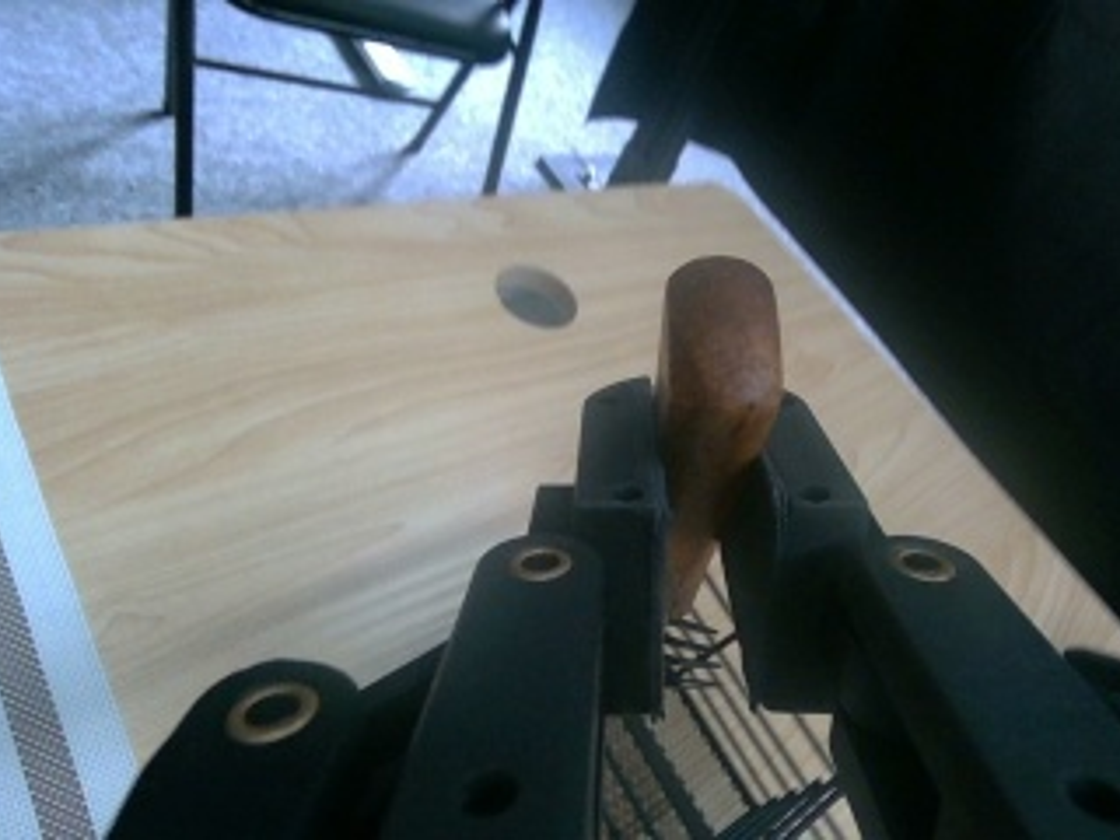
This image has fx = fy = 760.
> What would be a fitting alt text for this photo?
A black gripper holds a brown wooden handle above a light wood-grain table.
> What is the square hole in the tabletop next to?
The hole in the tabletop is round, not square, and it is near the wooden handle.
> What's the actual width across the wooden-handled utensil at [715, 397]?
1.2 cm
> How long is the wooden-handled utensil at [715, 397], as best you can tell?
3.6 cm
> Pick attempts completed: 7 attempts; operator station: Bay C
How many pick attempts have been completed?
7 attempts
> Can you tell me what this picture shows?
It shows a robot-style gripper grasping a wooden handle over a table, with black wires below it and a dark chair on a pale floor behind.
